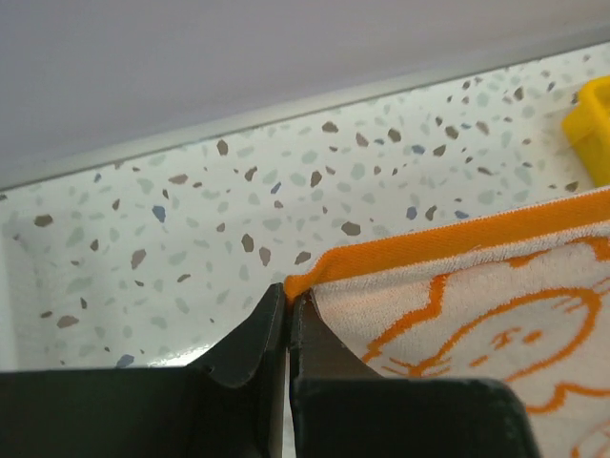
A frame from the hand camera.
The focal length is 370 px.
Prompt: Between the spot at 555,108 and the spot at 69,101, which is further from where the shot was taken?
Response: The spot at 555,108

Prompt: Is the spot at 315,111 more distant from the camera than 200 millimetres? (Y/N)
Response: Y

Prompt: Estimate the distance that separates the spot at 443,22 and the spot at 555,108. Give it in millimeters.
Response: Roughly 182 millimetres

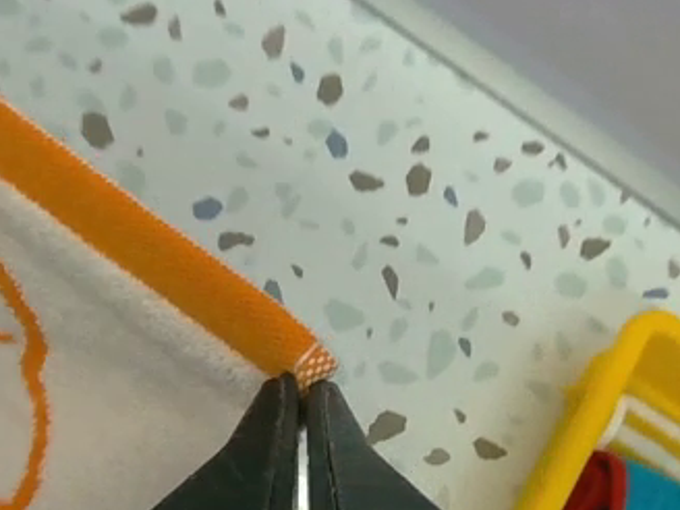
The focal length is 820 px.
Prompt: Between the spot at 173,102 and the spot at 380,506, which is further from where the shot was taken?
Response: The spot at 173,102

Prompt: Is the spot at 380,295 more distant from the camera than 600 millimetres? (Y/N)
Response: N

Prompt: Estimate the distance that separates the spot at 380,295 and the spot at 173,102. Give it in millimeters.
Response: Roughly 152 millimetres

